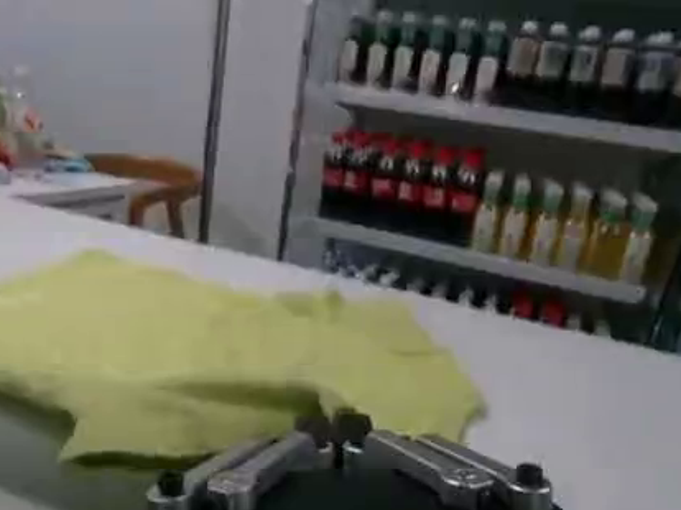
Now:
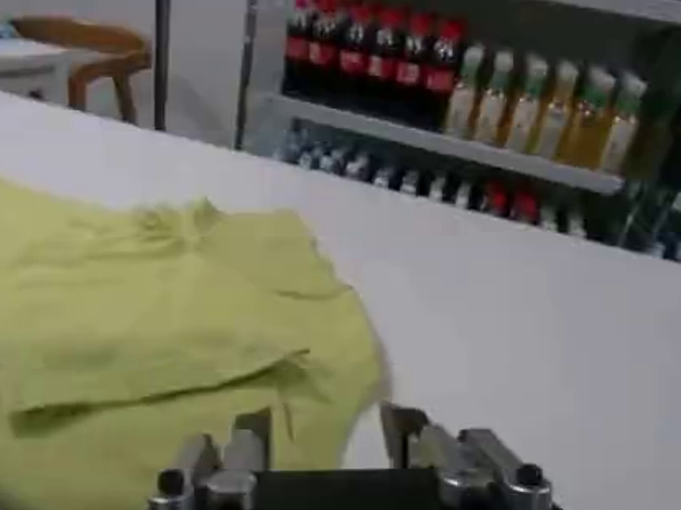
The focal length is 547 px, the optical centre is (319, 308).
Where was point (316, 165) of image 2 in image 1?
[353, 277]
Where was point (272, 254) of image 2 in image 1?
[330, 350]
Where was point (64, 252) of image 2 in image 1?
[155, 346]
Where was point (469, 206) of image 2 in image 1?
[498, 312]
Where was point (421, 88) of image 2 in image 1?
[447, 209]
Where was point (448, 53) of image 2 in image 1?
[470, 179]
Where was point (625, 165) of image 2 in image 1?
[645, 276]
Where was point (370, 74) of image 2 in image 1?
[400, 198]
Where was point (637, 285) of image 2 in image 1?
[665, 380]
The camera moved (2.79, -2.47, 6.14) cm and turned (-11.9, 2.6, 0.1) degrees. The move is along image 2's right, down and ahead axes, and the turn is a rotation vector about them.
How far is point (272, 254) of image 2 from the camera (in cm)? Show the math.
Same point in image 1: (330, 350)
Lens distortion: small
Corrected for the turn = (330, 350) rotated by (11.9, -2.6, -0.1) degrees = (305, 236)
Disparity in x = 305 − 272 = 33 px
Pixels from centre = 305 − 319 = -14 px
Depth = (focal length × move right − pixels from centre × move ahead) / disparity = (547 × 2.79 − (-14) × 6.14) / 33 = (1526.13 − (-85.96)) / 33 = 1612.09 / 33 = 48.9 cm
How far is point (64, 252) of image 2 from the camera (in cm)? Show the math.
Same point in image 1: (155, 346)
Lens distortion: small
Corrected for the turn = (155, 346) rotated by (11.9, -2.6, -0.1) degrees = (126, 232)
Disparity in x = 126 − 64 = 62 px
Pixels from centre = 126 − 319 = -193 px
Depth = (focal length × move right − pixels from centre × move ahead) / disparity = (547 × 2.79 − (-193) × 6.14) / 62 = (1526.13 − (-1185.02)) / 62 = 2711.15 / 62 = 43.7 cm
